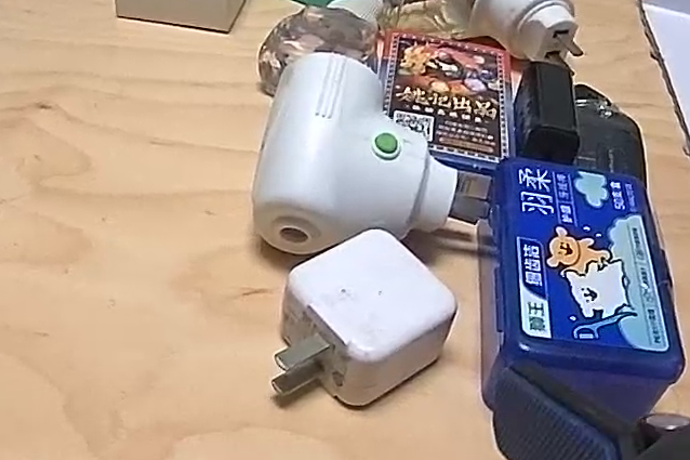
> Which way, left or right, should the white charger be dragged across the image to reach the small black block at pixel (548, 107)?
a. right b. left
a
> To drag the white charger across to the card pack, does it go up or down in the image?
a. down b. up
b
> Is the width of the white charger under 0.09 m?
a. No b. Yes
b
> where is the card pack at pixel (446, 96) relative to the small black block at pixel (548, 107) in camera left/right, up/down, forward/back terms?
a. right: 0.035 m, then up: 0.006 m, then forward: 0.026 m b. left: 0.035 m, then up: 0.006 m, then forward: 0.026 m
b
